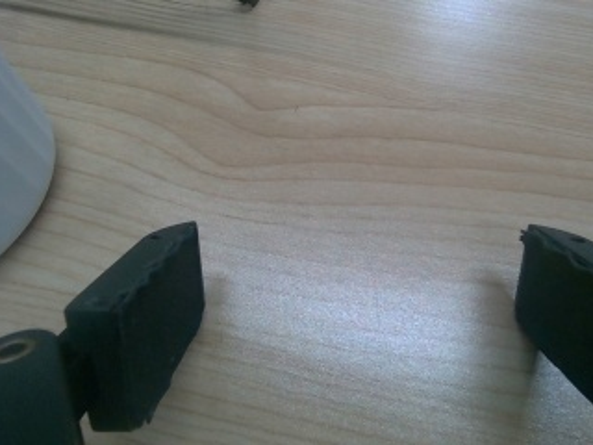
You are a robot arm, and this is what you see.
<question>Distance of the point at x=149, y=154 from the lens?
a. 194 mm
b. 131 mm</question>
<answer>b</answer>
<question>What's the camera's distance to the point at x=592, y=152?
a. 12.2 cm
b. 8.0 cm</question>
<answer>a</answer>
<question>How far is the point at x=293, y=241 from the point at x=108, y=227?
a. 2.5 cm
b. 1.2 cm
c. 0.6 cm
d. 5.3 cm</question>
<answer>d</answer>
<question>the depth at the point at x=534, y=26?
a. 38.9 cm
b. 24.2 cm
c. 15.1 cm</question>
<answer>c</answer>
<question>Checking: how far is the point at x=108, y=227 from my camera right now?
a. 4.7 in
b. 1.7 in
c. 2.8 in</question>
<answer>a</answer>
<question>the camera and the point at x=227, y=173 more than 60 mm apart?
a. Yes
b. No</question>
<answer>a</answer>
